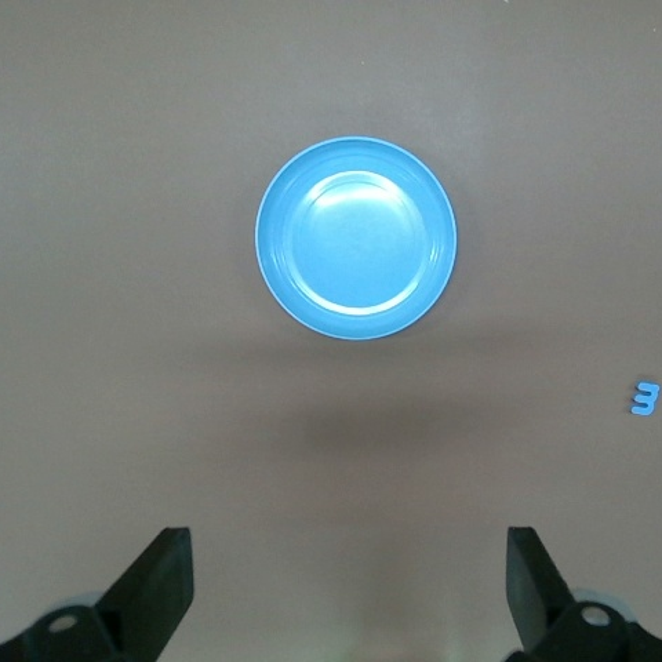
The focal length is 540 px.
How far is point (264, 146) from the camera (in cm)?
52.8
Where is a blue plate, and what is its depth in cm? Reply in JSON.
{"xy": [355, 228], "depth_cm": 54.0}
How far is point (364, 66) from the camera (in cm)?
51.4
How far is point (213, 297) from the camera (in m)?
0.56
